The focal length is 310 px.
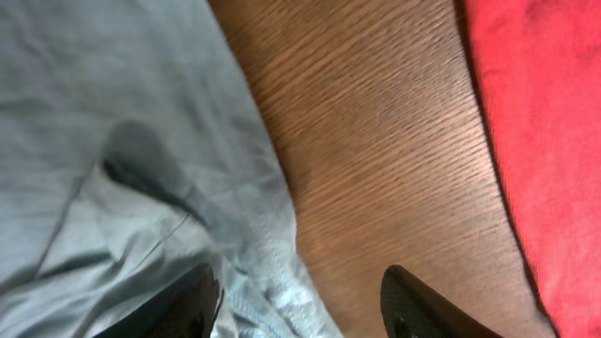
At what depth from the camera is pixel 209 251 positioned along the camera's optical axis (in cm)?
13.9

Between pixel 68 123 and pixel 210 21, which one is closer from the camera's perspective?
pixel 210 21

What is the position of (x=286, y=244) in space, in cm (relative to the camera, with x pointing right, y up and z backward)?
(-0.5, -3.5, -13.7)

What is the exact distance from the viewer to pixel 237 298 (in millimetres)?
149

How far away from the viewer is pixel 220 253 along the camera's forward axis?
13.9cm

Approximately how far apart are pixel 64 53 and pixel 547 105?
0.174m

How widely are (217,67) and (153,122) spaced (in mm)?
35

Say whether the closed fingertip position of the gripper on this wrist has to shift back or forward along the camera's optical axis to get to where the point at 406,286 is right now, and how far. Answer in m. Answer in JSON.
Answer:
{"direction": "back", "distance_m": 0.019}

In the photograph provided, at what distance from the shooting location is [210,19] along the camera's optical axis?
0.336 ft

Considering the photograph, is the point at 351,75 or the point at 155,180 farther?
the point at 155,180

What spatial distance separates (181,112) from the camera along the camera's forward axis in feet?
0.380

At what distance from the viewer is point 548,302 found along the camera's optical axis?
141 millimetres

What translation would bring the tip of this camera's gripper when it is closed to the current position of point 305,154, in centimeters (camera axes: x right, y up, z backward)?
(0.3, 4.0, -2.7)

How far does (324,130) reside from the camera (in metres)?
0.118

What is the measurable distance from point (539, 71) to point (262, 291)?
0.141m

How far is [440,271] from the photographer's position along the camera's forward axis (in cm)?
14.3

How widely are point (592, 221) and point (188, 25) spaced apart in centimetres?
17.3

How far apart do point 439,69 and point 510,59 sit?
0.022 meters

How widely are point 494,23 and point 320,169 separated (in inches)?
2.98

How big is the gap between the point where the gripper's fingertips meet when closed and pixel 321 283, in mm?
62

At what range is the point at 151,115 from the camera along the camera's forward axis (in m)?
0.118

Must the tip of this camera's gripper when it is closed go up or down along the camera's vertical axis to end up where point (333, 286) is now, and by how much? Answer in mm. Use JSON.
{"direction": "down", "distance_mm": 25}

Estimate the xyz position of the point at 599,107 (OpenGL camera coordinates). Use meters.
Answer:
(0.104, 0.021, -0.104)

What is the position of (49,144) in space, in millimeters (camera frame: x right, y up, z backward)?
(-105, 10, -128)
